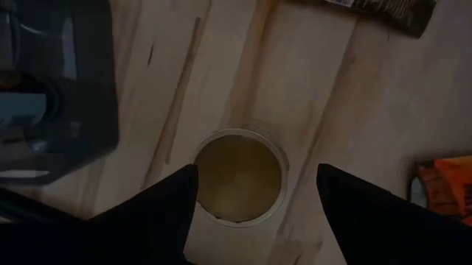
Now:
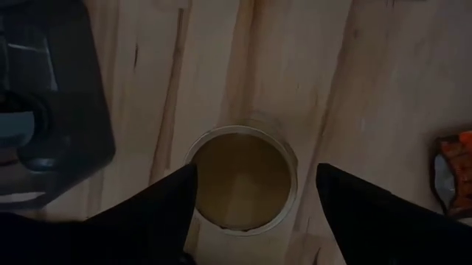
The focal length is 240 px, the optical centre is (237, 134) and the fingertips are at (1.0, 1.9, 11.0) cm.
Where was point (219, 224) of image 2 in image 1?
[214, 214]
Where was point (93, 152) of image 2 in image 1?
[98, 139]
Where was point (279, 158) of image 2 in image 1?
[274, 162]
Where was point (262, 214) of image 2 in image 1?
[254, 209]
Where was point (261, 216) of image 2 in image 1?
[253, 211]
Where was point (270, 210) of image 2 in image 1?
[261, 206]
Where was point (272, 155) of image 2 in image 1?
[269, 156]
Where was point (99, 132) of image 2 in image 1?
[106, 122]
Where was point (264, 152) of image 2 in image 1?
[261, 154]
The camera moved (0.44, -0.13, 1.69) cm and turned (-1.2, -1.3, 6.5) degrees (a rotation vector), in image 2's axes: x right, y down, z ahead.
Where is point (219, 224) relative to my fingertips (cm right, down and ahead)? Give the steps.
Match in image 1: (214, 214)
Lens distortion: small
With the camera's turn undone = (214, 214) rotated by (1.2, 1.3, -6.5) degrees = (228, 210)
Disparity in y = 210 - 224 = -14 px
Pixels from centre = 210 - 134 = 76 px
Depth = (focal length × move down - pixels from centre × move ahead) / disparity = (240 × (-0.13) - 76 × 1.69) / (-14) = (-31.2 - 128.44) / (-14) = -159.64 / (-14) = 11.4 cm
Right of the camera = (x - centre x) × depth / focal length = (219 - 237) × 11.4 / 240 = -0.9 cm
Down from the camera = (y - centre y) × depth / focal length = (224 - 134) × 11.4 / 240 = 4.3 cm
Offset = (right, down, depth) - fingertips = (-0.9, 4.3, 11.4) - (1.0, 1.9, 11.0) = (-1.9, 2.4, 0.4) cm
Would the fingertips close on that exact spot? no
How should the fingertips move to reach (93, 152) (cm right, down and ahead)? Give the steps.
Match in image 1: (98, 139)
Lens distortion: small, but there's too little parallax to triangulate reliably
Estimated depth ≈ 24.5 cm
Right of the camera ≈ -14.9 cm
Down from the camera ≈ 1.8 cm
Offset = (right, down, depth) - fingertips = (-14.9, 1.8, 24.5) - (1.0, 1.9, 11.0) = (-15.9, -0.1, 13.5) cm
Would the fingertips close on that exact spot? no
